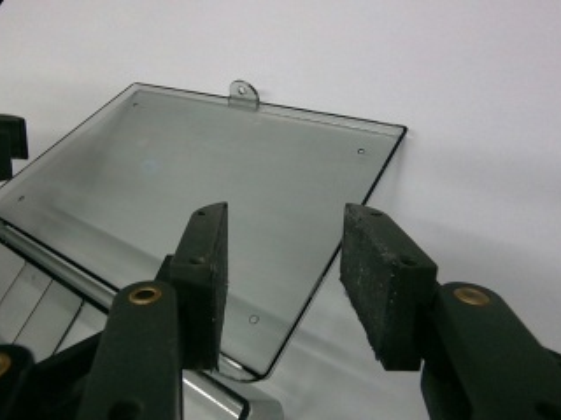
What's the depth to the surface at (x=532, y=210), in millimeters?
148 mm
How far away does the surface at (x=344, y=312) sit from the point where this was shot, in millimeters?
152 mm
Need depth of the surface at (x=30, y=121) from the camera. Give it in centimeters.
28.5 cm
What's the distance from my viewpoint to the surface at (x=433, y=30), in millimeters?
199 mm
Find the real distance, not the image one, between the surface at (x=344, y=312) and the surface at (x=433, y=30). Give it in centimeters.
15.0 cm
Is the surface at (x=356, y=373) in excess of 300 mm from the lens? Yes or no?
no
